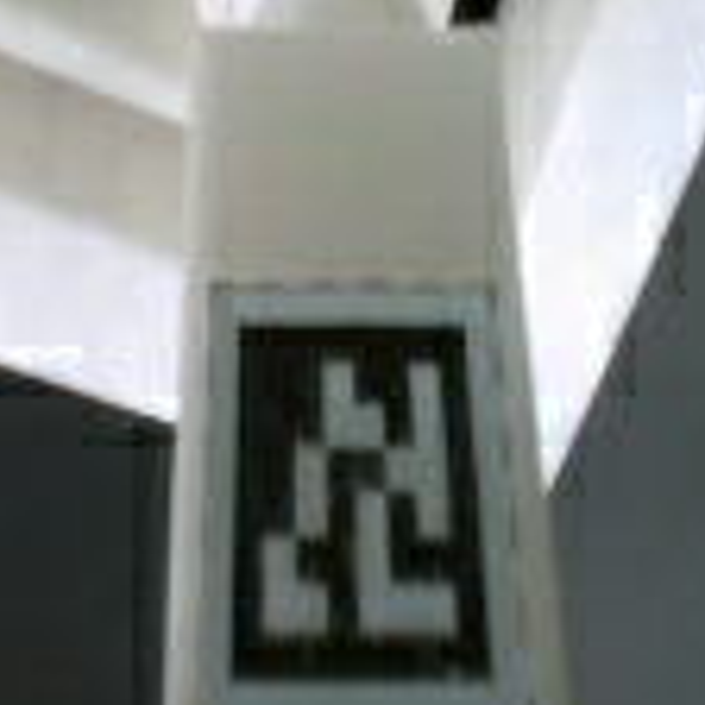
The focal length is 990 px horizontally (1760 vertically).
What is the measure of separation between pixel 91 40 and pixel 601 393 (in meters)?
0.111

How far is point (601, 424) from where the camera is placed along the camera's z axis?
20.4 cm

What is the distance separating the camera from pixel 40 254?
143 mm

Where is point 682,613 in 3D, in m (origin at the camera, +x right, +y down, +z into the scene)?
(0.075, 0.034, 0.230)

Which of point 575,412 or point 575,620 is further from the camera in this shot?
point 575,620

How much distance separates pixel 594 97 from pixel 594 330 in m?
0.025

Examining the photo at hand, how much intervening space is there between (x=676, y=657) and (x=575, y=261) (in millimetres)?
108

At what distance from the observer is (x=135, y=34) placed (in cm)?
13.4

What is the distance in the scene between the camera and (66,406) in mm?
197

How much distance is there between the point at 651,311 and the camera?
0.192m

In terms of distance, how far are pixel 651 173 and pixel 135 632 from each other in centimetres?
13.5

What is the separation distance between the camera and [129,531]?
213 mm

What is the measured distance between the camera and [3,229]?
141 millimetres

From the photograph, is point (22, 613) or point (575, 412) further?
point (22, 613)

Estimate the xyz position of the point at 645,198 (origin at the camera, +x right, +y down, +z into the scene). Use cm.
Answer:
(4.1, -1.2, 14.4)

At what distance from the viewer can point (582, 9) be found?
0.439 feet

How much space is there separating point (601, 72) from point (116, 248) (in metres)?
0.069

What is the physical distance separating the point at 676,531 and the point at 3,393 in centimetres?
14.2

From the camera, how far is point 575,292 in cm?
15.1

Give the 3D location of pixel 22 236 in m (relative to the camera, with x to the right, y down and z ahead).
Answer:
(-0.048, -0.009, 0.142)
